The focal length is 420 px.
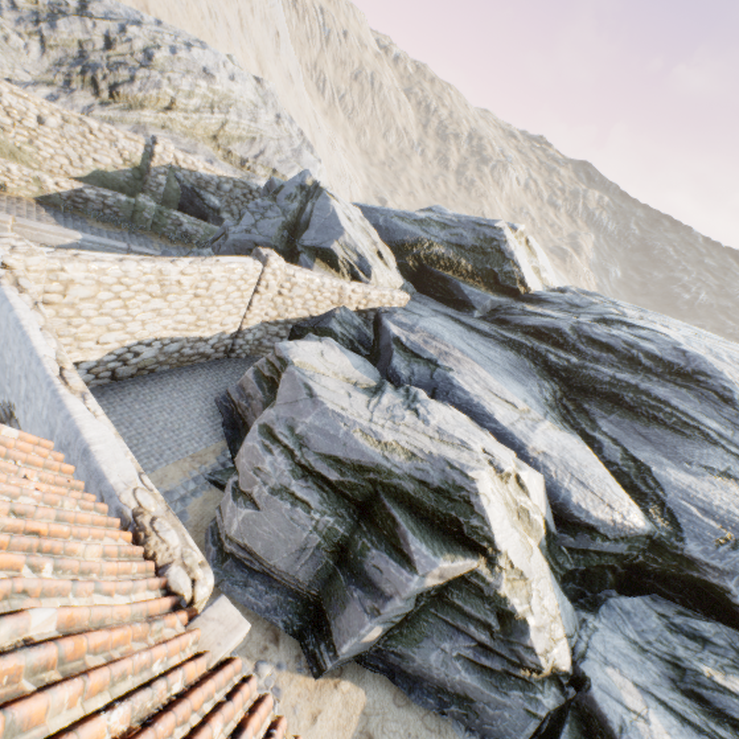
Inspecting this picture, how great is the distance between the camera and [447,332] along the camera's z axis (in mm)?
14459

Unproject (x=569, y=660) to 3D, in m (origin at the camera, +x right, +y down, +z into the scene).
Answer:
(3.50, 5.13, 7.49)

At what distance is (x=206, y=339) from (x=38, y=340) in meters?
5.85

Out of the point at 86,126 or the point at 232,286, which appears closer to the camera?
the point at 232,286

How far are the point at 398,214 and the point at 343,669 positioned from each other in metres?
16.4

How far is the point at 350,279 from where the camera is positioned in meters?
14.7

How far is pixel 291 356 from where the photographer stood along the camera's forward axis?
920cm

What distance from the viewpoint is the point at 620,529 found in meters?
8.65

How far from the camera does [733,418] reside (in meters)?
12.2

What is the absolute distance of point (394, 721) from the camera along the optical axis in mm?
6507

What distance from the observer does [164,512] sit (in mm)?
4116

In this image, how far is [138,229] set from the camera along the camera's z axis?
52.7 ft

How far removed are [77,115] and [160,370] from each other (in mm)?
10478

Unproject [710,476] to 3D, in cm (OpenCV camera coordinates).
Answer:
(832, 263, 1066)

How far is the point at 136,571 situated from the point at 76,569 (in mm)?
770

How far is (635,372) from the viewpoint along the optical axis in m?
13.7

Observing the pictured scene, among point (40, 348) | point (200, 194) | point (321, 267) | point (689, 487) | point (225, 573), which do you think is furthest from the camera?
point (200, 194)

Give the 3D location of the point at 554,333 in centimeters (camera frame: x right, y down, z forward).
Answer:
(634, -123, 1490)

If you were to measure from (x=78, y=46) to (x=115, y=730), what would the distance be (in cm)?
2637

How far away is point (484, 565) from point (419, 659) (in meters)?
1.89

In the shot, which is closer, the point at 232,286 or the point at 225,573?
the point at 225,573

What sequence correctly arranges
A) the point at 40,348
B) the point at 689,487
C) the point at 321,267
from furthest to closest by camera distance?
the point at 321,267 → the point at 689,487 → the point at 40,348

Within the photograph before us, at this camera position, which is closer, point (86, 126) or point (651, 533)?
point (651, 533)
